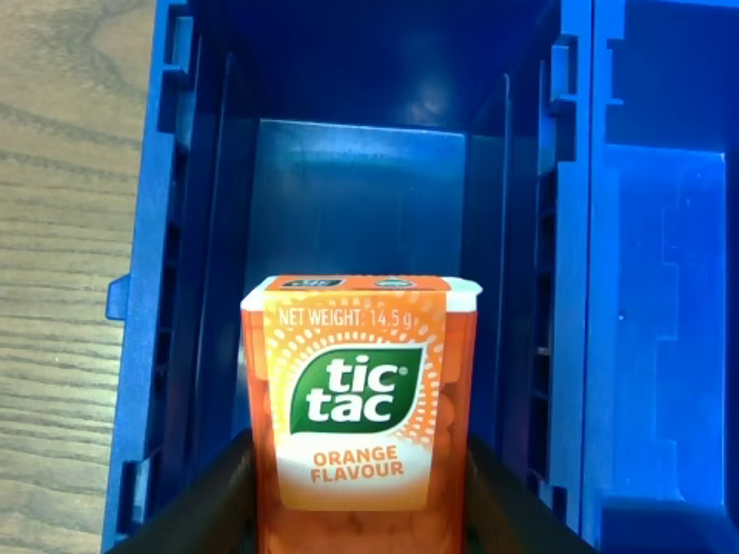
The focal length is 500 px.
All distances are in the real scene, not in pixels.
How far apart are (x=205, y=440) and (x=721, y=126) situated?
0.663 ft

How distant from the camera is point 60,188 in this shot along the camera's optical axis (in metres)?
0.188

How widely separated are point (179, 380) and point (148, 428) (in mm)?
18

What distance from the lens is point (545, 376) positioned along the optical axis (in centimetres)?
11.0

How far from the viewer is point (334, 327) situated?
0.074 meters

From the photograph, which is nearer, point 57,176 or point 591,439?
point 591,439

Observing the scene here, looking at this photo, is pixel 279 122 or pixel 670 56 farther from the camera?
pixel 279 122

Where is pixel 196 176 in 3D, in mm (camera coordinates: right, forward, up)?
(-42, 119, 24)

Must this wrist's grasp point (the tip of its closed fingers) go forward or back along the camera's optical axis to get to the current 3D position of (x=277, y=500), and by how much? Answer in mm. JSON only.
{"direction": "back", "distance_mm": 18}

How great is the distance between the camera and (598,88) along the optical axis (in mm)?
108

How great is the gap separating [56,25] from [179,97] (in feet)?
0.426

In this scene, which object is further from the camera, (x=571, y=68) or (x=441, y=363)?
(x=571, y=68)

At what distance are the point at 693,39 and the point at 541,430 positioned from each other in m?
0.111

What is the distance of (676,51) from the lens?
14.0 centimetres

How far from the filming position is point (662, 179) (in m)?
0.200

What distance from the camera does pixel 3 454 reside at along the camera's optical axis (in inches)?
6.97

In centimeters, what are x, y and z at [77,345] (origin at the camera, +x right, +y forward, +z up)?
(-11.0, 18.3, -2.6)

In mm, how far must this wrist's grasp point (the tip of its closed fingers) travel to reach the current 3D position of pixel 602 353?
55

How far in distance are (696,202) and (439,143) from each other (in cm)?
10.3

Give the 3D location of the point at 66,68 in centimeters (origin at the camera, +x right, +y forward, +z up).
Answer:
(-12.1, 19.3, 8.3)

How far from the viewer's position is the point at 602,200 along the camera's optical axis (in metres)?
0.105

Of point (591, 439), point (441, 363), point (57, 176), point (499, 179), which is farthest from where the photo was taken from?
point (57, 176)

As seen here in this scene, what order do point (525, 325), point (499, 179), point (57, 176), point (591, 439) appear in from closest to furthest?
point (591, 439) → point (525, 325) → point (499, 179) → point (57, 176)

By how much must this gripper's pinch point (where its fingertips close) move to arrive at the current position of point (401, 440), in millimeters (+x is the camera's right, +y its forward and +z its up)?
(9, -19, 11)

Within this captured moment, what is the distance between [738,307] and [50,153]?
0.268 m

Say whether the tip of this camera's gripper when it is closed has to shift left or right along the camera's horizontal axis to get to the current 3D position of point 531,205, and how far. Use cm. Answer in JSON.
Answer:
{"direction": "right", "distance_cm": 4.4}

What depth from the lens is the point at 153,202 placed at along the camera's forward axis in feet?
0.332
